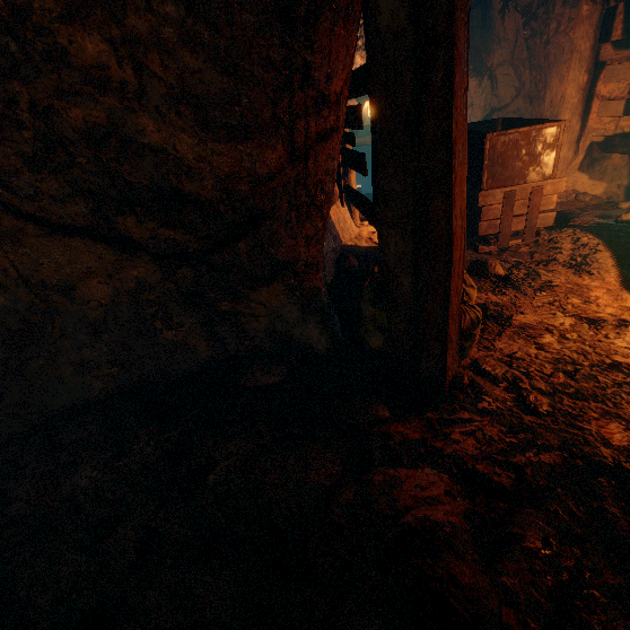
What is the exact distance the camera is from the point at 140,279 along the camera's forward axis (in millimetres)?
3074

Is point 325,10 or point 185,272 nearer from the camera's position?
point 325,10

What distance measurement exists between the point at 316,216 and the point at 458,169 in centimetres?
123

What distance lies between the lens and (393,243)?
2409mm

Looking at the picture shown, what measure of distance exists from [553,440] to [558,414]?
10.4 inches

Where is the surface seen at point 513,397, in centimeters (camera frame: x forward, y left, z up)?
(263, -149, -62)

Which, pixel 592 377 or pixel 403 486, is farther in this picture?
pixel 592 377

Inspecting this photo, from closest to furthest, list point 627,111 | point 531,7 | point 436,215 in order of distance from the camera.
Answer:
point 436,215, point 627,111, point 531,7

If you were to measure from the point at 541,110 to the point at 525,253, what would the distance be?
5.07 meters

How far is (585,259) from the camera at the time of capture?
4.30 m

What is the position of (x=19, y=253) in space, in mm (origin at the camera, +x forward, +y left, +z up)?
(2790, 2188, 454)

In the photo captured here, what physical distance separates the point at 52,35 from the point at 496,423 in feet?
11.8

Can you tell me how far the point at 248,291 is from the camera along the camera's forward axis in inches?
132

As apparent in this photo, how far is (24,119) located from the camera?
2300mm

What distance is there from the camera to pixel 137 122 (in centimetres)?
230

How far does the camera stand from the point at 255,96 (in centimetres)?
235

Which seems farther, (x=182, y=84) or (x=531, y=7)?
(x=531, y=7)

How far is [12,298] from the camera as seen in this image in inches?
113

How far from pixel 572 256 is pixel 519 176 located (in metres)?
1.25

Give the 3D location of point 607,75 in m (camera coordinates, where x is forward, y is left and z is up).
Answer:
(5.68, -4.73, 3.85)

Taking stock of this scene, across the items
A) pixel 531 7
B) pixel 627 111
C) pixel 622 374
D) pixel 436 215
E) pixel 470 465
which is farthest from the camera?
pixel 531 7

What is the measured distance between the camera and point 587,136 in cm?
623

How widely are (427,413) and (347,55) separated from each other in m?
2.59
